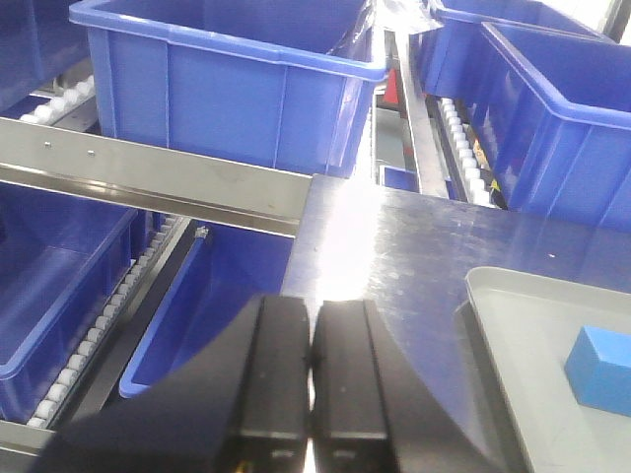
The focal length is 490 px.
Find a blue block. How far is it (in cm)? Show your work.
Location: (598, 362)
Opposite edges: (597, 328), (597, 408)
Span in pixels = 408 - 328 = 80 px
Actual span ≈ 4.7 cm
Depth = focal length × actual span / span in pixels = 490 × 4.7 / 80 = 28.8 cm
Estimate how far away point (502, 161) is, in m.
0.678
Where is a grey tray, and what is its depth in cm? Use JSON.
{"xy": [530, 315], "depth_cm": 37.8}
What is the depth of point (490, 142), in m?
0.747
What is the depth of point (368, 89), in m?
0.538
